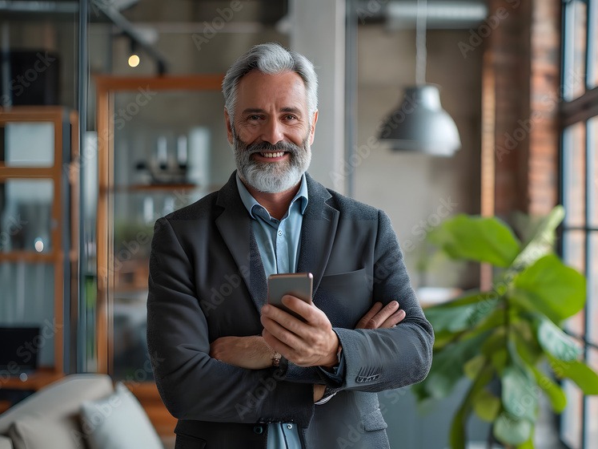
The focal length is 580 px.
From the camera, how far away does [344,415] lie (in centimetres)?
107

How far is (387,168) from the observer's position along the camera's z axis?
4.63 m

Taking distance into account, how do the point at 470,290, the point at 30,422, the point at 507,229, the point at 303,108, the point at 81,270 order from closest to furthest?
the point at 303,108 → the point at 30,422 → the point at 507,229 → the point at 81,270 → the point at 470,290

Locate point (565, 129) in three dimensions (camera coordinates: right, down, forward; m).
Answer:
(1.67, -0.60, 3.56)

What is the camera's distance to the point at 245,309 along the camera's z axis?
3.45 feet

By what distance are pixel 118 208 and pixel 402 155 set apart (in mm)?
2229

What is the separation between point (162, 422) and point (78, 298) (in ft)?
3.02

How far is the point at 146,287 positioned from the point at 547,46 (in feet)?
9.88

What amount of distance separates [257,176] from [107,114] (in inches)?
114

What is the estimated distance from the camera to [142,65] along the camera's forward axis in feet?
13.1

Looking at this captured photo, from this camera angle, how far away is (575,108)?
3.37 m

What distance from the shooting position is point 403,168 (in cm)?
462

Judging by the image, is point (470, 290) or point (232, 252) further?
point (470, 290)

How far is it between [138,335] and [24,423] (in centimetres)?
181

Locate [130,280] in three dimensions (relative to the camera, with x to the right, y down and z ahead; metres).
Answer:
(-1.07, 0.35, 3.70)

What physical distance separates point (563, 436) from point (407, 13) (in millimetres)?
3198

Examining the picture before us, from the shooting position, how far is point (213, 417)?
976mm

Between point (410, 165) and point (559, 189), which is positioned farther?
point (410, 165)

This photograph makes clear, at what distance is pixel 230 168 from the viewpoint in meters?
3.89

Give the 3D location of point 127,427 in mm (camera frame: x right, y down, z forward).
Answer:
(-682, 809, 2322)

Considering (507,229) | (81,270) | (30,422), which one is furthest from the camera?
(81,270)

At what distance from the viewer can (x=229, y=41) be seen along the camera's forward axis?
4.25 m
